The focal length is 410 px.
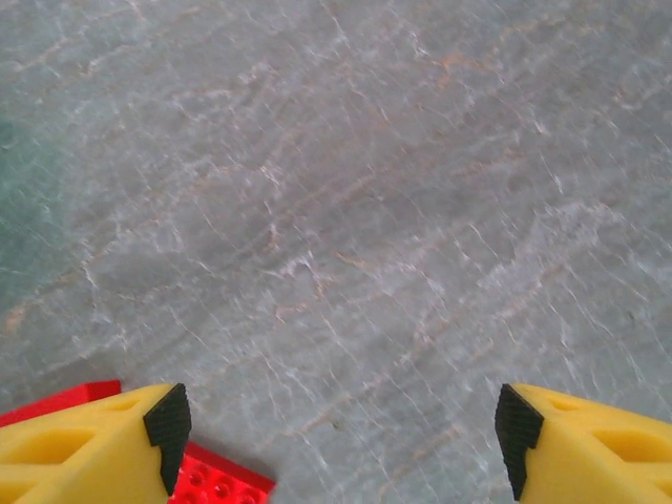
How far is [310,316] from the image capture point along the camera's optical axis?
0.264 metres

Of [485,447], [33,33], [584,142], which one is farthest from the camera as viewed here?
[33,33]

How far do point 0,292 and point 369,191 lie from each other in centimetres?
27.6

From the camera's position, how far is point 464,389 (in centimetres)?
24.3

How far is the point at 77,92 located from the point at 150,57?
67 millimetres

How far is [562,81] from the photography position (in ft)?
0.928

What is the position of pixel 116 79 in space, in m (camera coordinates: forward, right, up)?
(0.329, -0.182, 0.137)

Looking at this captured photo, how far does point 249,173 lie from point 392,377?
0.170 meters

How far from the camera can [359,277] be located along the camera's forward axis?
10.49 inches

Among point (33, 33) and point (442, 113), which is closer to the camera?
point (442, 113)

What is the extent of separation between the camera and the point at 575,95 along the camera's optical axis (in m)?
0.279

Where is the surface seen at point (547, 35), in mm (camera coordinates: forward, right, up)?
(293, 149, 154)

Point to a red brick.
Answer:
(216, 483)

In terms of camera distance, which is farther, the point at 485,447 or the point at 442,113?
the point at 442,113

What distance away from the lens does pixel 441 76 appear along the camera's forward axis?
295 mm

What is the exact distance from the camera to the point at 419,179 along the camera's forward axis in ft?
0.911

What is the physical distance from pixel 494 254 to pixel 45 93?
0.372 metres

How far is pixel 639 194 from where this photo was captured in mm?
258
